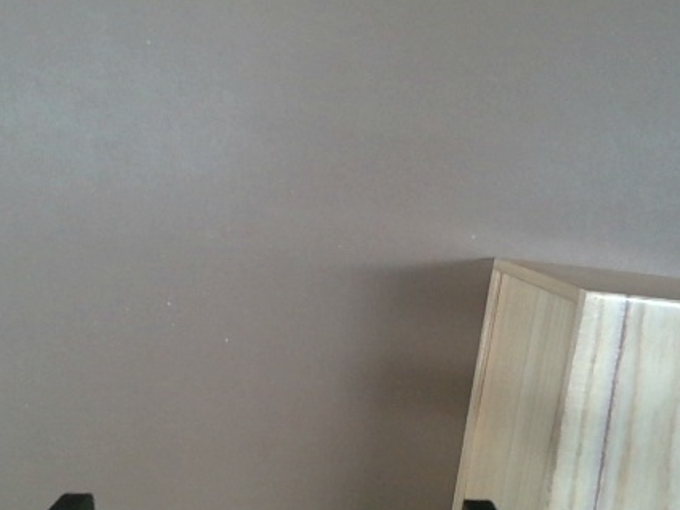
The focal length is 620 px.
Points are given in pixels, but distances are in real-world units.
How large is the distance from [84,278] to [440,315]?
0.350m

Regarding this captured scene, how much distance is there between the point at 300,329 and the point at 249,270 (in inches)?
3.03

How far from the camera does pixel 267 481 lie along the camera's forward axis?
2.042ft

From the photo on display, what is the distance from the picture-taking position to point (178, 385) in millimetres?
610

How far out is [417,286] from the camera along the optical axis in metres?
0.610

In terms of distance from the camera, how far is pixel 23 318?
598 mm

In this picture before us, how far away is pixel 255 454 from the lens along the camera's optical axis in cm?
61.9

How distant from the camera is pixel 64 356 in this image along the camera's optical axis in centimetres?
60.3

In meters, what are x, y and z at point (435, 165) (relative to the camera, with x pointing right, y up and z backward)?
(0.090, 0.083, -0.600)

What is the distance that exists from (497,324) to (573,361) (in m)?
0.174

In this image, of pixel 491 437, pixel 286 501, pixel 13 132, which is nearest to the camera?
pixel 491 437

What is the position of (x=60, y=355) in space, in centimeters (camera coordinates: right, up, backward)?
(-27.9, -10.0, -60.2)

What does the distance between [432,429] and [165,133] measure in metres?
0.389

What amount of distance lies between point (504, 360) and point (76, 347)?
41.0 centimetres

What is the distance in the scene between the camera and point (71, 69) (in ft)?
1.898

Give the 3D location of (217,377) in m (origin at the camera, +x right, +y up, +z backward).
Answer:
(-0.123, -0.123, -0.611)

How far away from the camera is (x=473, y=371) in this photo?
620mm

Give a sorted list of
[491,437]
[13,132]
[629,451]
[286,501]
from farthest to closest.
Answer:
[286,501] → [13,132] → [491,437] → [629,451]

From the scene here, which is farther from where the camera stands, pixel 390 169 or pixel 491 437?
pixel 390 169

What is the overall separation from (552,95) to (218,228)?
0.338 meters

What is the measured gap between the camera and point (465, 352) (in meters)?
0.618

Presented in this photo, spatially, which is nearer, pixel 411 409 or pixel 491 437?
pixel 491 437

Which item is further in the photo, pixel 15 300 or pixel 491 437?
pixel 15 300
